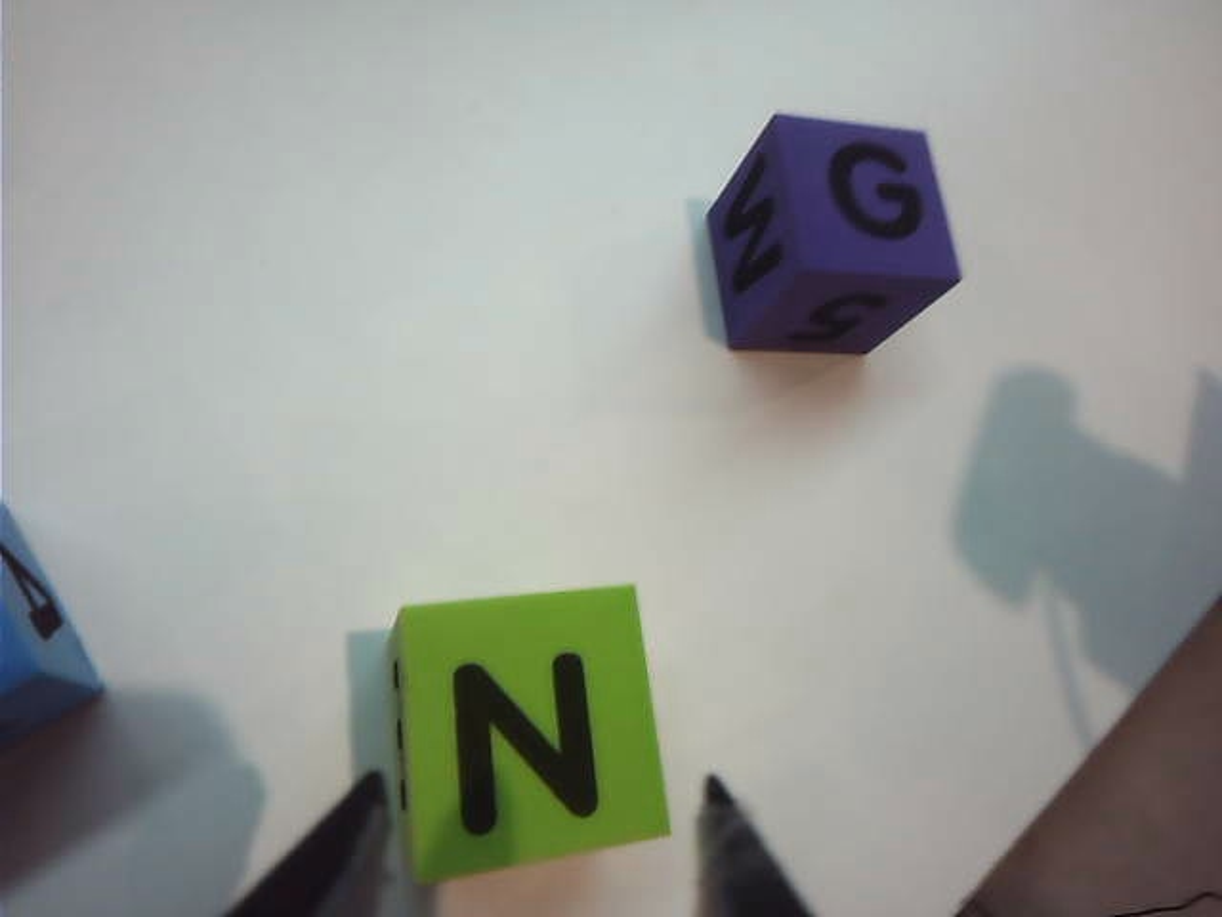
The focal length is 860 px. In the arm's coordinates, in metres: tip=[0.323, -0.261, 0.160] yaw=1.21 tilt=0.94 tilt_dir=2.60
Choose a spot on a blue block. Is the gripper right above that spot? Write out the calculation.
Blue block: at (48, 677)
Going straight down, the gripper lands at: (475, 820)
Gap right in the picture: about -0.077 m
Gap up in the picture: about 0.021 m
Picture right, in the arm's axes = (cos(yaw), sin(yaw)) = (cos(1.21), sin(1.21)) = (0.353, 0.936)
Picture up, in the arm's axes = (-sin(yaw), cos(yaw)) = (-0.936, 0.353)
Move = gap right * picture right + gap up * picture up = -0.077 * (0.353, 0.936) + 0.021 * (-0.936, 0.353) = (-0.047, -0.065) m
New position = tip + move = (0.323, -0.261) + (-0.047, -0.065) = (0.276, -0.326) m
Distance to move = sqrt((-0.047)^2 + (-0.065)^2) = 0.080 m
Lined up (within 0.02 m)? 0.080 >= 0.02, so no
